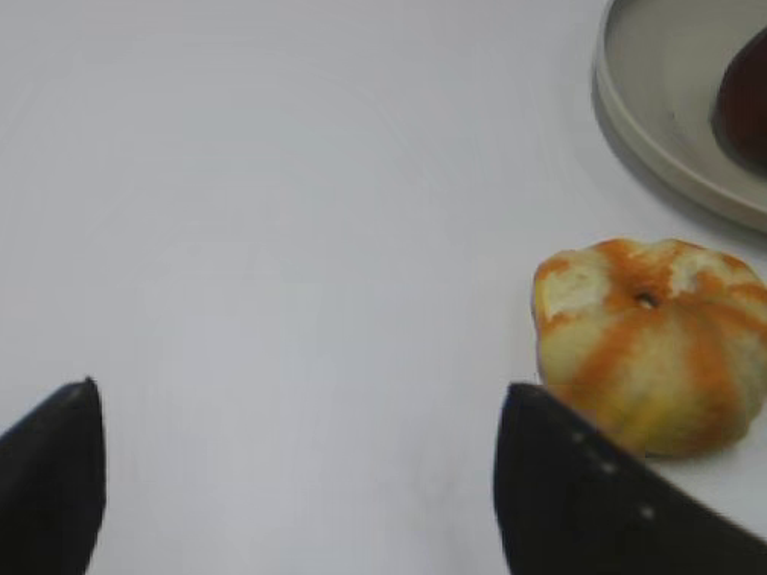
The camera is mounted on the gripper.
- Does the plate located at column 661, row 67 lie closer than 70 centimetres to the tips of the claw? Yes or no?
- Yes.
